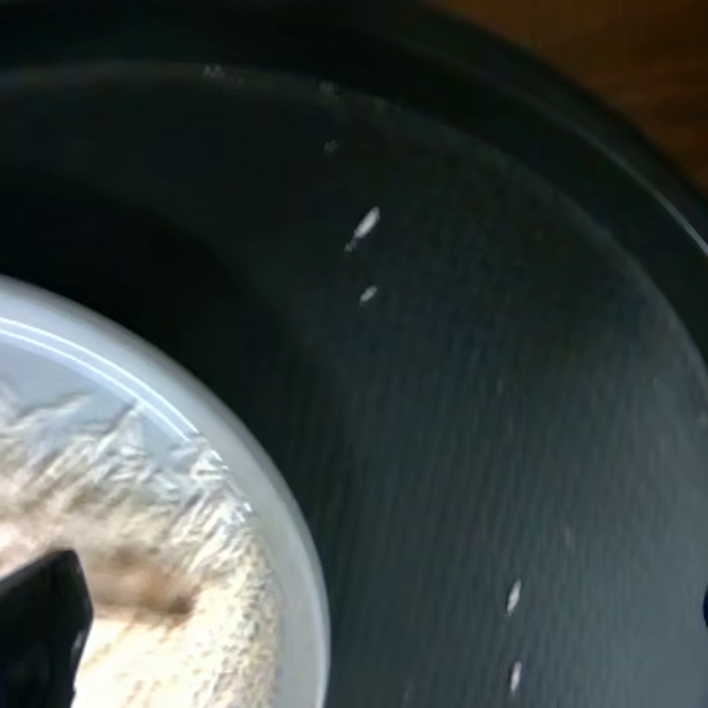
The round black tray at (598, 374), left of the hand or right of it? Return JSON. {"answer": "right"}
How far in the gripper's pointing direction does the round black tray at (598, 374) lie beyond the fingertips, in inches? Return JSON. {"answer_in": 3.3}
